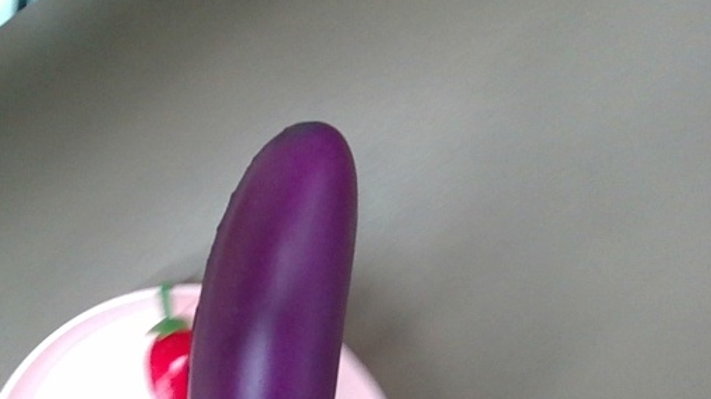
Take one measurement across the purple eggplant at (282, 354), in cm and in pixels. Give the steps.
Real size ≈ 3.6 cm
Edge pixels: (193, 343), (338, 362)
Apparent size = √((338 - 193)² + (362 - 343)²) = 146 px
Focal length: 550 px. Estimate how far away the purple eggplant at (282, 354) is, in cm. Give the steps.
Depth = focal length · real size / apparent size = 550 · 3.6 / 146 = 13.6 cm
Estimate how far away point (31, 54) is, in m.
0.269
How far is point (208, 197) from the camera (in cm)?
26.8
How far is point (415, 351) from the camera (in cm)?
26.6
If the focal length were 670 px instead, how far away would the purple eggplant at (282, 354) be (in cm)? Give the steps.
Depth = focal length · real size / apparent size = 670 · 3.6 / 146 = 16.5 cm
